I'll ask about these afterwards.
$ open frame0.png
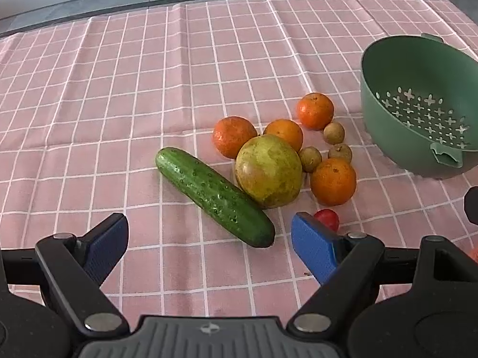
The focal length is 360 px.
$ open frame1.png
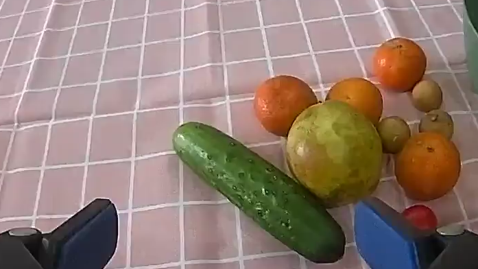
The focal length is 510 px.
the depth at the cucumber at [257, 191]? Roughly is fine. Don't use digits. thirty-two centimetres
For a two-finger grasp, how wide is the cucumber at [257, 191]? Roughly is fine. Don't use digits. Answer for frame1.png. four centimetres
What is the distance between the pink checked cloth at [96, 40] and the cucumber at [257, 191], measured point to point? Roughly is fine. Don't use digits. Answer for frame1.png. twenty-seven centimetres
